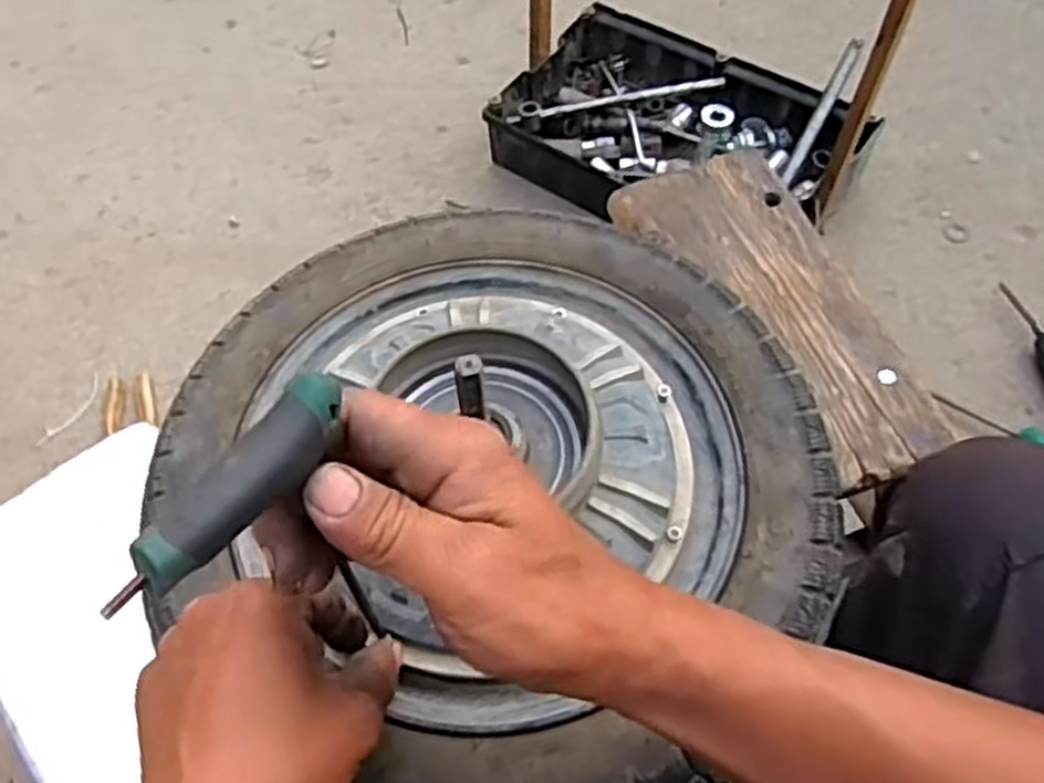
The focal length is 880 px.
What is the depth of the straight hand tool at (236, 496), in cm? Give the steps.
Edges: (105, 619), (343, 385)
True size parallel to the image plane ≈ 9.9 cm
Apparent size = sqrt((343 - 105)^2 + (619 - 385)^2) = 334 px
Distance from the camera = focal length * true size / apparent size = 880 * 9.9 / 334 = 26.1 cm
